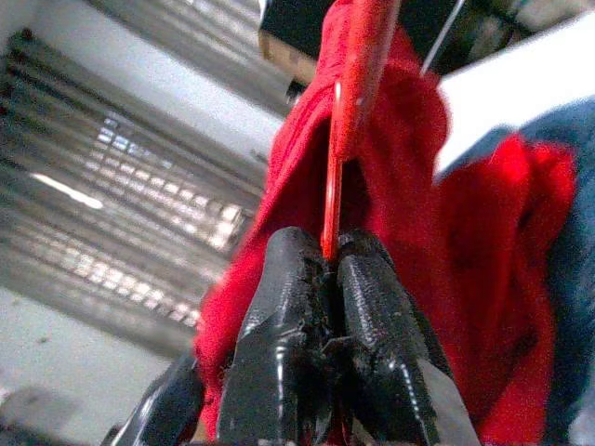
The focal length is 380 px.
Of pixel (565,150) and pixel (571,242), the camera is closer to pixel (571,242).
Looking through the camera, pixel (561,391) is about 0.17 m away.
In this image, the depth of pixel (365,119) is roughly 0.08 m.
